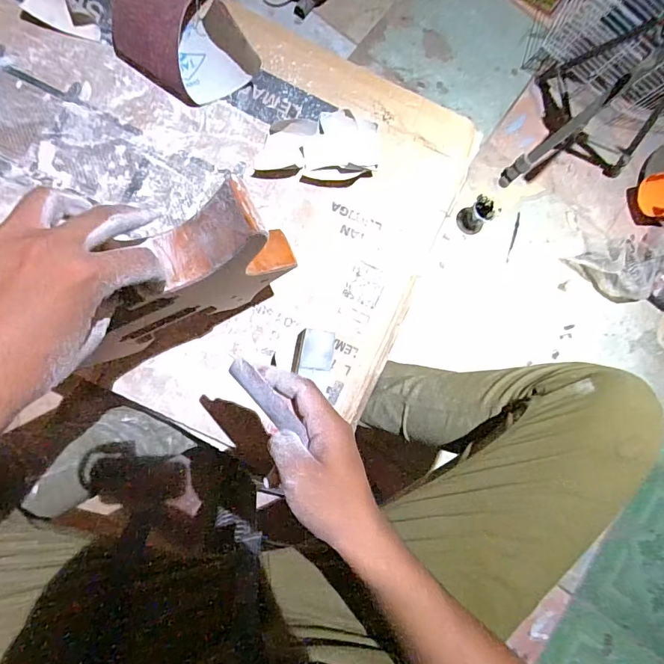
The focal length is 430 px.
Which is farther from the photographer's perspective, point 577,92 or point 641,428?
point 577,92

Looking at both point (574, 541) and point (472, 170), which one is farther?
point (472, 170)

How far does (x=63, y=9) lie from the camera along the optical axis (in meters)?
0.55

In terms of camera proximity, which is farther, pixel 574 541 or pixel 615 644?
pixel 615 644

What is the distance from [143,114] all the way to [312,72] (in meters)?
0.23

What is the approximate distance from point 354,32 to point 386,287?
33.11 inches

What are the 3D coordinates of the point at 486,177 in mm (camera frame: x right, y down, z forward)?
(387, -387, 1078)

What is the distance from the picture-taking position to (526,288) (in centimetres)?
108.4

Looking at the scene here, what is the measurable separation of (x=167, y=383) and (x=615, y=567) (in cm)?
109.9

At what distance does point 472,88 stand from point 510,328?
24.27 inches

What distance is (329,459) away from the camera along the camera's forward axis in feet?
1.02

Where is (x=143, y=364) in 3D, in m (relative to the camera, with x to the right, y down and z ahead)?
(-0.239, 0.041, 0.546)

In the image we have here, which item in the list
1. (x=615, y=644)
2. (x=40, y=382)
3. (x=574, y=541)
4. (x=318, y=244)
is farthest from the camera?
(x=615, y=644)

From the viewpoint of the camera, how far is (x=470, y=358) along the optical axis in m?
1.07

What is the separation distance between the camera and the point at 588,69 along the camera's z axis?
1017 mm

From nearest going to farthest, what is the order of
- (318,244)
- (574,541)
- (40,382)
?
(40,382)
(574,541)
(318,244)

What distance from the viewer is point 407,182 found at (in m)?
0.58

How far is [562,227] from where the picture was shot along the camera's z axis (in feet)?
3.62

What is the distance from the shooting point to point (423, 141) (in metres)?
0.58

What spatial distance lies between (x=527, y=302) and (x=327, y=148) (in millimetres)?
733

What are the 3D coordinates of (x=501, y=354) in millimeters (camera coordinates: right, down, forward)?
(420, 57, 1068)

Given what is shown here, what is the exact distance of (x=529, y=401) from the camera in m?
0.48

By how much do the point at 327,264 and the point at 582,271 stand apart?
819 millimetres
